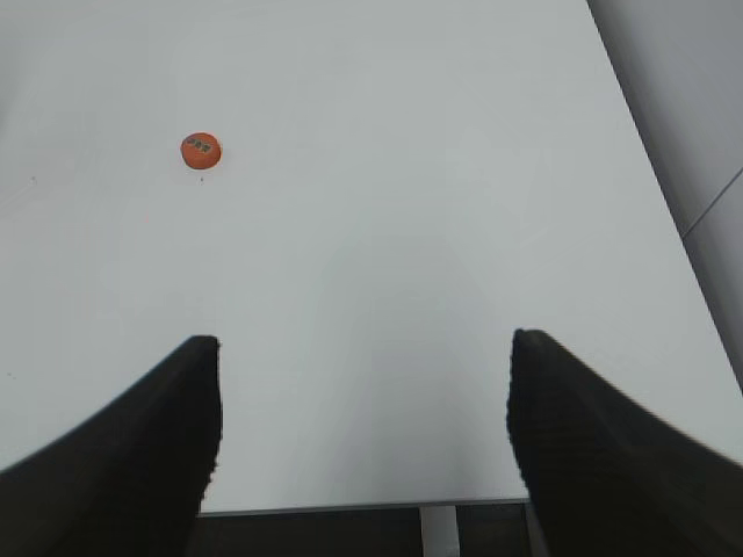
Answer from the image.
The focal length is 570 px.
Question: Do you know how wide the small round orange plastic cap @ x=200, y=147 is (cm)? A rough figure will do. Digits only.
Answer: 3

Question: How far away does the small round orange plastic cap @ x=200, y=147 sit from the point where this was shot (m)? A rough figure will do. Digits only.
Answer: 0.45

